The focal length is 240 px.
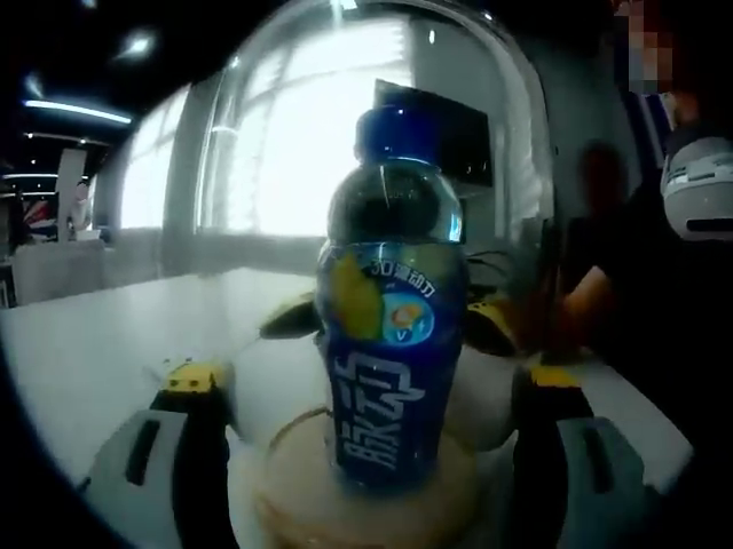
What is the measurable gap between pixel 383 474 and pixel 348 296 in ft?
0.302

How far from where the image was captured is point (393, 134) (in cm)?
8.4

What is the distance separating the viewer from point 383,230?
80 mm

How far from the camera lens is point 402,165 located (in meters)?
0.084

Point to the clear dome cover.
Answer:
(344,137)

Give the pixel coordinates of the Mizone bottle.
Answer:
(394, 332)

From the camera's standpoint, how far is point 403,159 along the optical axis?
85 mm

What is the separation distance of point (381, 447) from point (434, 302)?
0.069 meters

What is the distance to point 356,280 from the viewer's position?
3.14 inches

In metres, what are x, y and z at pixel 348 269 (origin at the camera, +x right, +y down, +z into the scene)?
(-0.008, 0.001, 0.081)

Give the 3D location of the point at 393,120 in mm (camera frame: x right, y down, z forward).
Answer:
(8, -58, 84)

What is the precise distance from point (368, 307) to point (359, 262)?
16 millimetres

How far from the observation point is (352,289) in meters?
0.082

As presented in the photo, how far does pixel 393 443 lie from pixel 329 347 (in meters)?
0.052

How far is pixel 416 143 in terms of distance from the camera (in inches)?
3.35

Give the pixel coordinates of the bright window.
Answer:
(275, 149)

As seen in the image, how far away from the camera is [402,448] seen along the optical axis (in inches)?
3.31
